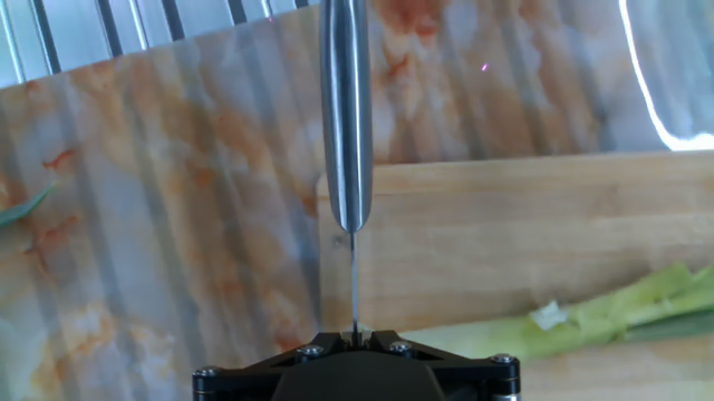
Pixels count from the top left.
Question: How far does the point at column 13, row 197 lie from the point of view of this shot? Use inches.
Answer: about 12.3 inches

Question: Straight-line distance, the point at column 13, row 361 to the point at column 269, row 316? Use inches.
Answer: about 6.2 inches

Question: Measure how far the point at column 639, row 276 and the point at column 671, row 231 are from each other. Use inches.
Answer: about 1.3 inches

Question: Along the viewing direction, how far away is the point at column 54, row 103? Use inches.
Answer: about 12.4 inches

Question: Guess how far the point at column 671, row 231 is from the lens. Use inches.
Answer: about 11.9 inches

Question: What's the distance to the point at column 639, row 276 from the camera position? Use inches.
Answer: about 11.9 inches

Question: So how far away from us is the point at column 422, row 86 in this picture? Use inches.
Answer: about 12.6 inches

